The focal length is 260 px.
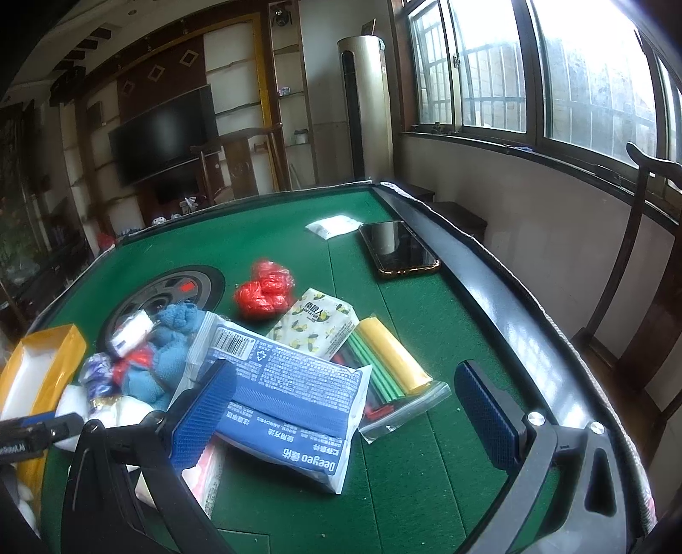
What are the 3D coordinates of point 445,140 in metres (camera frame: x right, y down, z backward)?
(0.598, -0.851, -1.258)

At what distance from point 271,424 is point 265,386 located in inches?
0.91

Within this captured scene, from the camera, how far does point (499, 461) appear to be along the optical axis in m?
0.060

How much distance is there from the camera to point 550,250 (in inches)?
29.15

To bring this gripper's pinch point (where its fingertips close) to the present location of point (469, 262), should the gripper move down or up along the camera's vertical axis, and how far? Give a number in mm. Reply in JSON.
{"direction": "up", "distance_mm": 69}

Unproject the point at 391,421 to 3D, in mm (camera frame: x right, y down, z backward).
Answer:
(33, 88, -157)

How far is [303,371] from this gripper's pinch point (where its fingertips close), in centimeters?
3.2

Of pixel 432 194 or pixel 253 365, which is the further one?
pixel 432 194

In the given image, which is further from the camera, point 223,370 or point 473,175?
point 473,175

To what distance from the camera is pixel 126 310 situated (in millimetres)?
304

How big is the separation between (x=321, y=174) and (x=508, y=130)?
163.5 cm

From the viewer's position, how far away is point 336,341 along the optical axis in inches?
7.69

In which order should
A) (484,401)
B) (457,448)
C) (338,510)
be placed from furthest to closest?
1. (457,448)
2. (338,510)
3. (484,401)

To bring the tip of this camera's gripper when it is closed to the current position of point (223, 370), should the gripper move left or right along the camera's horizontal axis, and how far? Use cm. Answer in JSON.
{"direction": "left", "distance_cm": 5.0}

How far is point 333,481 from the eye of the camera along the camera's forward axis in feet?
0.395

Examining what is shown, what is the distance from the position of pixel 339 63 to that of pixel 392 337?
219.0 cm

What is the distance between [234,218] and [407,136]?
1.655m

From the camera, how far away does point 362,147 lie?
69.45 inches

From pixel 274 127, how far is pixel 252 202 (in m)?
0.626

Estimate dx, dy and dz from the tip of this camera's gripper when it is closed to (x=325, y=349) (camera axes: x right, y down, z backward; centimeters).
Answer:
(-1.3, 0.7, -5.7)

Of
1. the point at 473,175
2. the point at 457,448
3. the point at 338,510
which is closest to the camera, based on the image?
the point at 338,510

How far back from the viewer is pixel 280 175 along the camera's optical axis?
2086 mm

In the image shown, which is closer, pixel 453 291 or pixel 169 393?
pixel 169 393

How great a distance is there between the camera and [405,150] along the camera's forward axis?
1785 millimetres

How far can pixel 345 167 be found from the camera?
2.111 meters

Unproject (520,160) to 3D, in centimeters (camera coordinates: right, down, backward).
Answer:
(70.0, -50.1, -76.8)

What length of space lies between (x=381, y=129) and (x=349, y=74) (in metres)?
0.503
